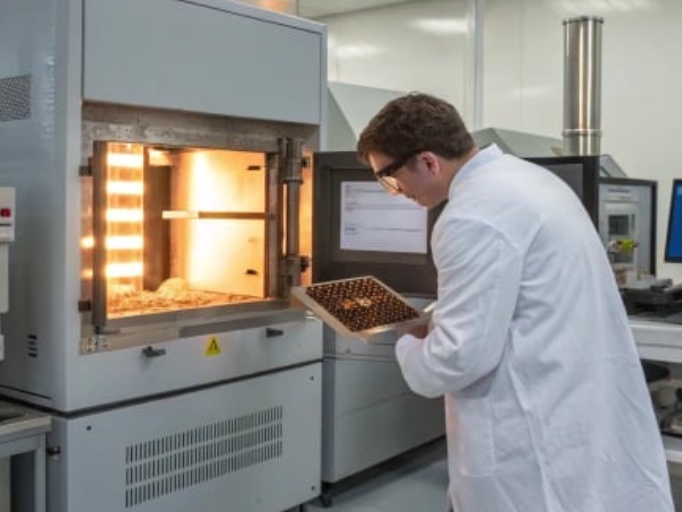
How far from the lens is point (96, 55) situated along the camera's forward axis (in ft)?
6.96

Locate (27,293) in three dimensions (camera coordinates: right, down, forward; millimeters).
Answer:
(-840, 101, 2214)

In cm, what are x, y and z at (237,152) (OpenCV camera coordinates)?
(-34, -34, 266)

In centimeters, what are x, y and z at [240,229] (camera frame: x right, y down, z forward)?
(-35, -9, 285)

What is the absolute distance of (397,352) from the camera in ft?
5.27

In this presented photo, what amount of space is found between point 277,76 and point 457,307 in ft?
4.90

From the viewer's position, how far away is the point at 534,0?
19.5 feet

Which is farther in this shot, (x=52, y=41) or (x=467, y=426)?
(x=52, y=41)

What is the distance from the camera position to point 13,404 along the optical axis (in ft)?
7.42

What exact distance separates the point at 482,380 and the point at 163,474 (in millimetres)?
1275

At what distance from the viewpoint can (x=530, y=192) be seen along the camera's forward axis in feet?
4.72

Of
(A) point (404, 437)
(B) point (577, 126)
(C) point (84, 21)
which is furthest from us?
(B) point (577, 126)

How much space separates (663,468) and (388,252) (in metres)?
1.39

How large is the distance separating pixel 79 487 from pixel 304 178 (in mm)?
1263

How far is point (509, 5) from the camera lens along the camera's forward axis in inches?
240

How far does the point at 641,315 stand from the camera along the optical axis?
2.84 meters

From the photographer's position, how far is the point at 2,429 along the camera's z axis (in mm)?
1990

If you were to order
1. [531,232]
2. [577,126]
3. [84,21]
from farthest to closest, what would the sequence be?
[577,126] > [84,21] > [531,232]

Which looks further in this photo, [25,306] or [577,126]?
[577,126]

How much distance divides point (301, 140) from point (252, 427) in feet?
3.16

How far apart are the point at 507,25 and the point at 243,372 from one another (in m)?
4.37

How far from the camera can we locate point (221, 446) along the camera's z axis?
100 inches

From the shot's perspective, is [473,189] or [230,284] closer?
[473,189]
